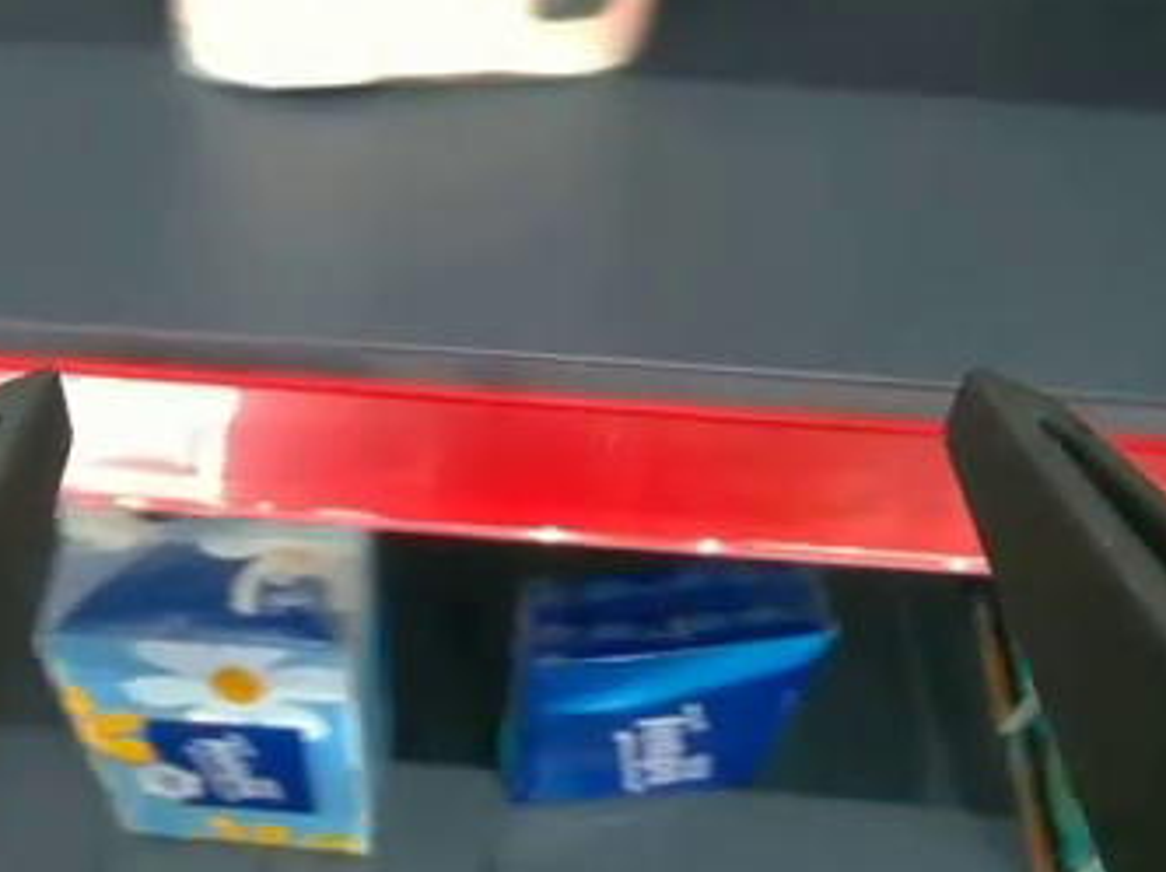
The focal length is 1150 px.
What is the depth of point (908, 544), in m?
0.279
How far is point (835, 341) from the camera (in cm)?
29.5
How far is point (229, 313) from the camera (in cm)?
29.9
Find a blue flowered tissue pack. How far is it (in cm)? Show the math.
Location: (663, 663)
Edge pixels: (513, 693), (813, 668)
Span in the image = sqrt((813 - 513)**2 + (693 - 668)**2) = 301 px
Actual span ~ 14.7 cm
Depth = focal length * actual span / span in the image = 1150 * 14.7 / 301 = 56.2 cm
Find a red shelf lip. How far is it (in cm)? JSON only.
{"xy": [334, 450], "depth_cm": 28.9}
